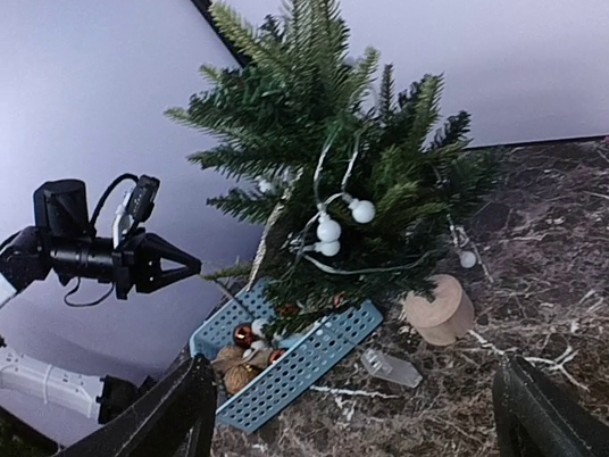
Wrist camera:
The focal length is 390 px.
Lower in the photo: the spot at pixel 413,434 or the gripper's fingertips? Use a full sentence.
In the photo, the spot at pixel 413,434 appears lower than the gripper's fingertips.
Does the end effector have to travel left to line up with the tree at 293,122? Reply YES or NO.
YES
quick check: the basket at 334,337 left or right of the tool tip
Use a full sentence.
With respect to the fingers, the basket is located on the left.
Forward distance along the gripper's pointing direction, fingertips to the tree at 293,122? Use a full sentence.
Depth-wise, along the approach, the tree at 293,122 lies in front of the fingers by 8.1 inches.
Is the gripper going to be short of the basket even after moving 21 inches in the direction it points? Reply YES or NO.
NO
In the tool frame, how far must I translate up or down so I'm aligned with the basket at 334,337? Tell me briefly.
Go 12.1 inches down.
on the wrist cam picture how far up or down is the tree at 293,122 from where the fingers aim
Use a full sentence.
The gripper's vertical error to the tree at 293,122, expressed in its own frame, is 0.4 inches up.
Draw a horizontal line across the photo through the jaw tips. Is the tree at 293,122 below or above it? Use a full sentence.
The tree at 293,122 appears above the jaw tips in the photo.
